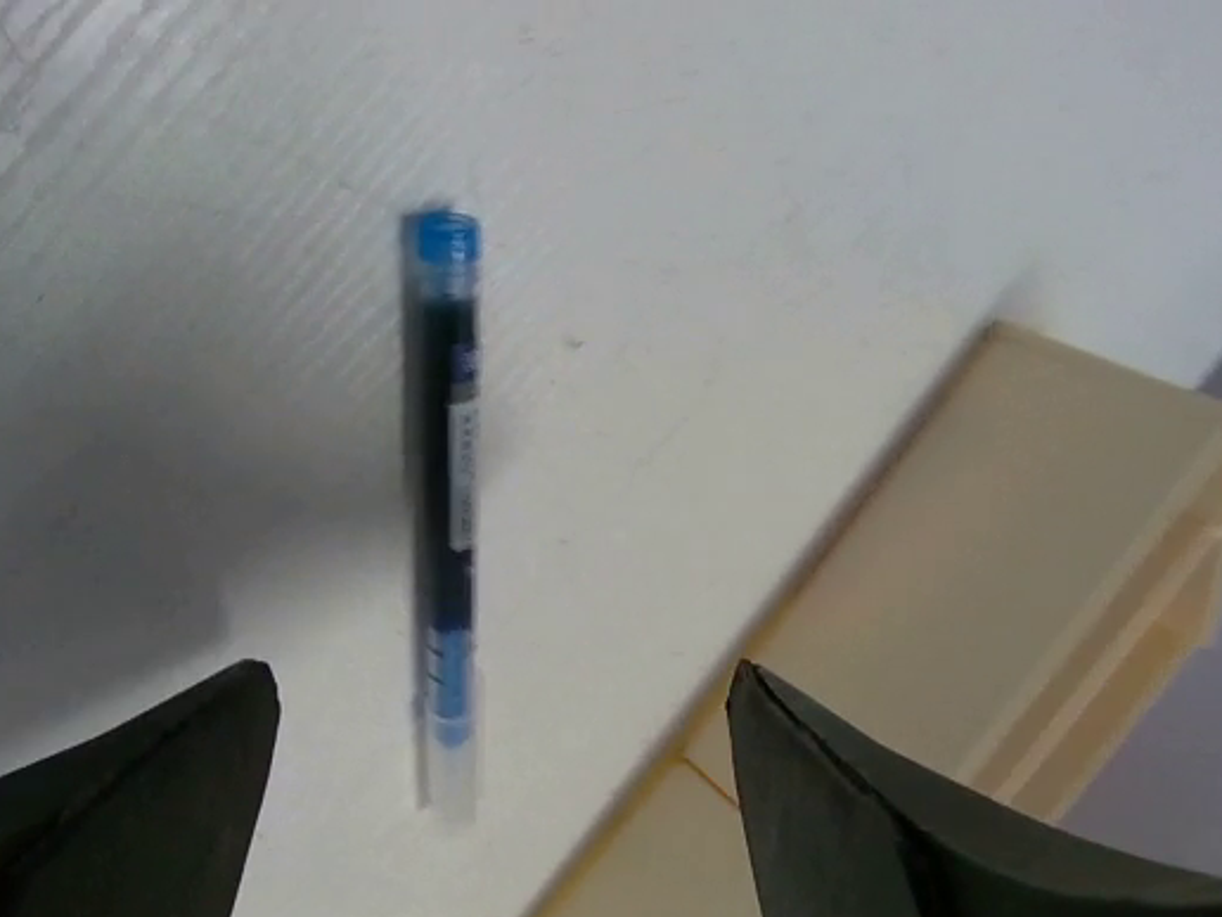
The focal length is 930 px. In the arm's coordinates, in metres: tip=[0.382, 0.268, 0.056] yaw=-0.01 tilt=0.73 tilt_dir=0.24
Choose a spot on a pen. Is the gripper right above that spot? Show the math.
Pen: pixel (448, 520)
Spot straight below the gripper: (366, 565)
Error right in the image ~ 0.014 m
Error up in the image ~ 0.007 m
Image right, in the arm's axes = (cos(yaw), sin(yaw)) = (cos(-0.01), sin(-0.01)) = (1.000, -0.010)
Image up, in the arm's axes = (-sin(yaw), cos(yaw)) = (0.010, 1.000)
Move = error right * image right + error up * image up = 0.014 * (1.000, -0.010) + 0.007 * (0.010, 1.000) = (0.014, 0.007) m
Goal = tip + move = (0.382, 0.268) + (0.014, 0.007) = (0.396, 0.275) m
Distance to move = sqrt(0.014**2 + 0.007**2) = 0.016 m
Lined up (within 0.02 m)? 0.016 < 0.02, so yes
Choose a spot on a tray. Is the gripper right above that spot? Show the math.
Tray: pixel (965, 688)
Spot straight below the gripper: (366, 565)
Error right in the image ~ 0.141 m
Error up in the image ~ -0.078 m
Image right, in the arm's axes = (cos(yaw), sin(yaw)) = (cos(-0.01), sin(-0.01)) = (1.000, -0.010)
Image up, in the arm's axes = (-sin(yaw), cos(yaw)) = (0.010, 1.000)
Move = error right * image right + error up * image up = 0.141 * (1.000, -0.010) + (-0.078) * (0.010, 1.000) = (0.140, -0.079) m
Goal = tip + move = (0.382, 0.268) + (0.140, -0.079) = (0.522, 0.189) m
Distance to move = sqrt(0.140**2 + (-0.079)**2) = 0.161 m
Lined up (within 0.02 m)? 0.161 >= 0.02, so no
